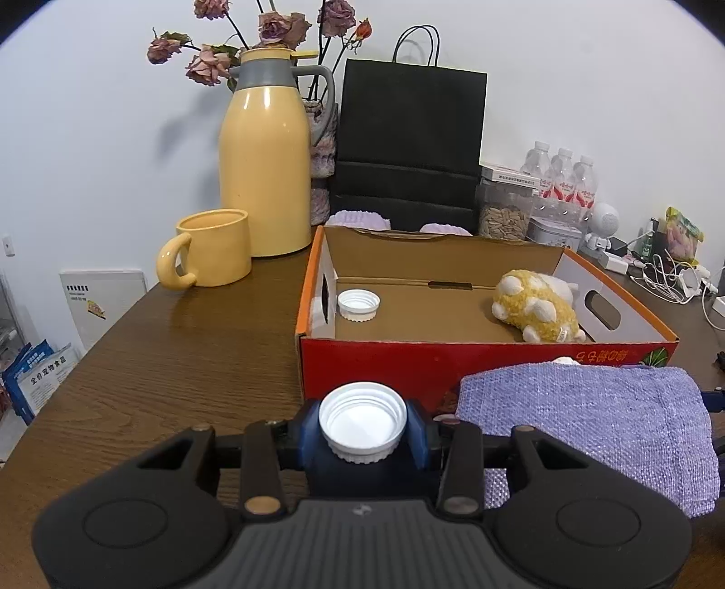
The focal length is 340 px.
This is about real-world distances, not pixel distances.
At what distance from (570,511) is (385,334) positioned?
0.267 m

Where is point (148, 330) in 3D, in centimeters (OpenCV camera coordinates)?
(-22.4, 0.3, 30.1)

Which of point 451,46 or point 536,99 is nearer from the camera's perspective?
point 451,46

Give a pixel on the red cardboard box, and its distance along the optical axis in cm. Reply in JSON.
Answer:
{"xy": [385, 363], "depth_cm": 18.9}

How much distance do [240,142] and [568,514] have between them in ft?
1.574

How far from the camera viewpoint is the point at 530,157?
59.5 centimetres

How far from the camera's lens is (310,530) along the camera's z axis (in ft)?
0.171

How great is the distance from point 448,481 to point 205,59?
0.573 metres

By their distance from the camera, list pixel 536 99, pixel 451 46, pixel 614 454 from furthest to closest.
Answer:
pixel 536 99, pixel 451 46, pixel 614 454

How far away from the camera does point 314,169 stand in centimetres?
54.7

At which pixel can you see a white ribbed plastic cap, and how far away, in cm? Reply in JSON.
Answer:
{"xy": [361, 420], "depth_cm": 13.4}

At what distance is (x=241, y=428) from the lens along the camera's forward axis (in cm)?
21.2

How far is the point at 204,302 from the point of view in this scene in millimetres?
352

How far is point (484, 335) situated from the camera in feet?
1.059

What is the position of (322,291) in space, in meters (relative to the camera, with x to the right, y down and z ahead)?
(-0.034, -0.030, 0.280)

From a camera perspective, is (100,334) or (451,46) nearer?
(451,46)

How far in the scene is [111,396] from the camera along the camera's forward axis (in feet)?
0.714

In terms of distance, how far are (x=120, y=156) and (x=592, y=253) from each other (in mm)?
1193

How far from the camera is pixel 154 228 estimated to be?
727 millimetres

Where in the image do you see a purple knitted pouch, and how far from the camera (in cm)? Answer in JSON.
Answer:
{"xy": [588, 426], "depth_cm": 12.7}
